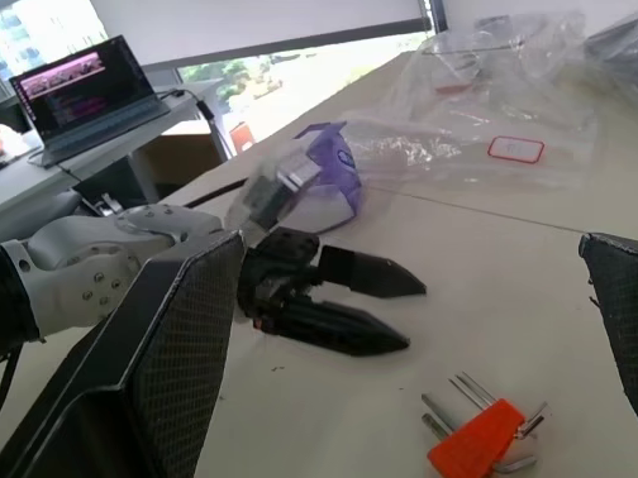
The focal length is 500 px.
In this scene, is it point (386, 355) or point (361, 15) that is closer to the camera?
point (386, 355)

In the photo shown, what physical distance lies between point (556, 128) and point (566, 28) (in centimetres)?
16.0

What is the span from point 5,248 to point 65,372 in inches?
10.01

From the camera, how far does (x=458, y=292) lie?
34.0 cm

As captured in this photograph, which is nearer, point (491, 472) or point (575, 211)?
point (491, 472)

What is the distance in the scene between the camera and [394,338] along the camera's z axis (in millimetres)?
315

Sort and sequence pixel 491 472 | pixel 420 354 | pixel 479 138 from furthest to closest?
pixel 479 138
pixel 420 354
pixel 491 472

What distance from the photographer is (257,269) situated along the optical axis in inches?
12.77

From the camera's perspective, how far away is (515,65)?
56.5 centimetres

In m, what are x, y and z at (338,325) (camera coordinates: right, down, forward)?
(0.013, 0.054, 0.318)

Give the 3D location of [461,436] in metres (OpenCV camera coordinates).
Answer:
(0.070, 0.098, 0.247)

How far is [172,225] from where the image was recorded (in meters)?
0.315

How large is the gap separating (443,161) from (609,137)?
14.8 cm

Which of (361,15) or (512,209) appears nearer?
(512,209)

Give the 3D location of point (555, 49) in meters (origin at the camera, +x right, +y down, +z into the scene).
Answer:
(0.266, -0.213, 0.540)

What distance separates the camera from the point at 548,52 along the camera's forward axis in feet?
1.798

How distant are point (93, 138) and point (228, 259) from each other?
3.885 ft

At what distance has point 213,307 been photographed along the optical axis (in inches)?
3.33

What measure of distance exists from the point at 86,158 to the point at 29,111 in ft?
0.947

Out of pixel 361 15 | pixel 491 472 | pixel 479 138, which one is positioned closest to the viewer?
pixel 491 472

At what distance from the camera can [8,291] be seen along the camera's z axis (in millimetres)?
269

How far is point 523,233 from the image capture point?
14.47 inches

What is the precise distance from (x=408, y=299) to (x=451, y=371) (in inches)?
2.78
